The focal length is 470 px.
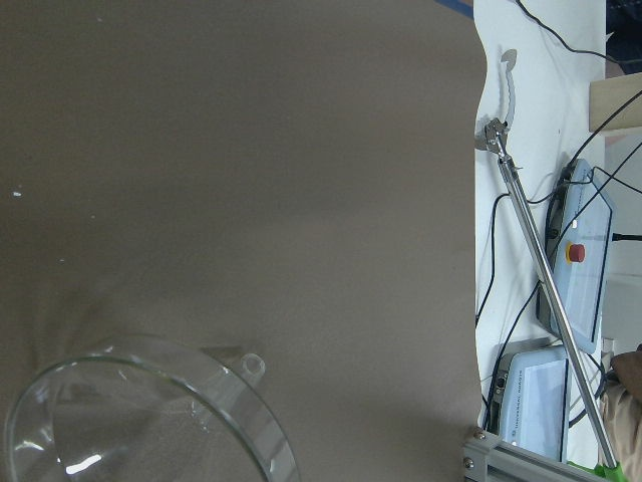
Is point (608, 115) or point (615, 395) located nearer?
point (608, 115)

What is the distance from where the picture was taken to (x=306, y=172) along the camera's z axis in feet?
0.90

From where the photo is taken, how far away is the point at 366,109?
306mm

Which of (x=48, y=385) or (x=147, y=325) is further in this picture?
(x=147, y=325)

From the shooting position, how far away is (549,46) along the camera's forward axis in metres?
0.73

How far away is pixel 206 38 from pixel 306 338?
17.3 centimetres

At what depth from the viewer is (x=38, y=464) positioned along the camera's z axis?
18.6 centimetres

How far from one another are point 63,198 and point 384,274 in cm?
20.4

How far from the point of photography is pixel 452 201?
0.37 metres

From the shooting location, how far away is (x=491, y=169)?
2.005ft

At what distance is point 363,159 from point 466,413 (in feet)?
0.77

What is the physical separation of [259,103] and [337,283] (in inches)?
4.65

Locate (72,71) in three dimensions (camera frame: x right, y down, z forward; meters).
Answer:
(-0.102, -0.070, 0.191)

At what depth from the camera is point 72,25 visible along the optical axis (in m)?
0.19

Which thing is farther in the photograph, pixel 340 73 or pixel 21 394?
pixel 340 73

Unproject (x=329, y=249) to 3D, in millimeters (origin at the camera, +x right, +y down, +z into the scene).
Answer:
(5, 4, 289)

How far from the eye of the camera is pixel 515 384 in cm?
62.2

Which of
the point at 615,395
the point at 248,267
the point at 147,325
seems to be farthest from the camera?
the point at 615,395

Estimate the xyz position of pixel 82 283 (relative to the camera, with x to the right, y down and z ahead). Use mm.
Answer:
(-100, 17, 196)

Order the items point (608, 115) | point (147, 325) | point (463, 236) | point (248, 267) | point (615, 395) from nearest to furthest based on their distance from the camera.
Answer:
point (147, 325) < point (248, 267) < point (463, 236) < point (608, 115) < point (615, 395)

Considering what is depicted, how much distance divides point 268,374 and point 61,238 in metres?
0.13

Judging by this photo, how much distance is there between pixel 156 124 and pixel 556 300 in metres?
0.61

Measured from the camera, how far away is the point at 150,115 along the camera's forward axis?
21.3 cm
